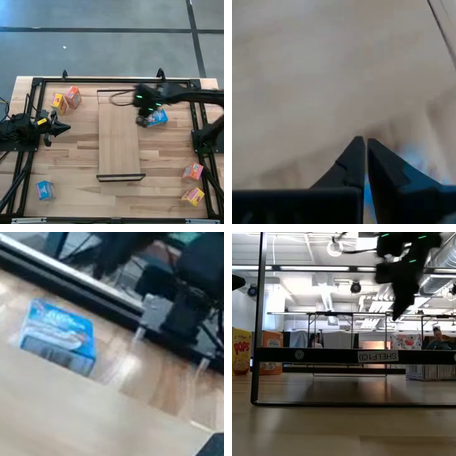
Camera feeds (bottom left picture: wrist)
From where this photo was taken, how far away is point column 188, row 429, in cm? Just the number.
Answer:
44.2
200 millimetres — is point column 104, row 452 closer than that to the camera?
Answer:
No
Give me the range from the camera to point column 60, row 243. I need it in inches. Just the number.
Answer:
74.2
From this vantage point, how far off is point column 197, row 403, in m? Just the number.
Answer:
0.614
